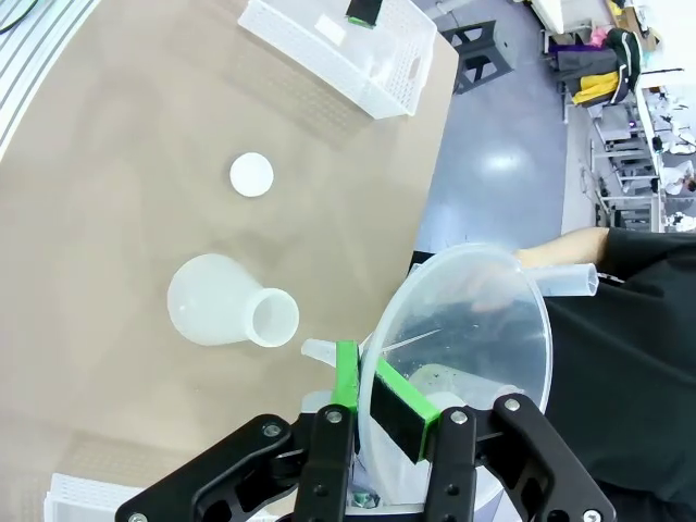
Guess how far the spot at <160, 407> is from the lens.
About 0.40 metres.
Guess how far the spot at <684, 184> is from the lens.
About 3.41 metres.
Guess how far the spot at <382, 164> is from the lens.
About 0.60 metres.
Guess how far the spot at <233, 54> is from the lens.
About 0.44 metres.
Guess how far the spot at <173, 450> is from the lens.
About 0.40 metres.
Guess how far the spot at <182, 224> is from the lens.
About 0.42 metres.
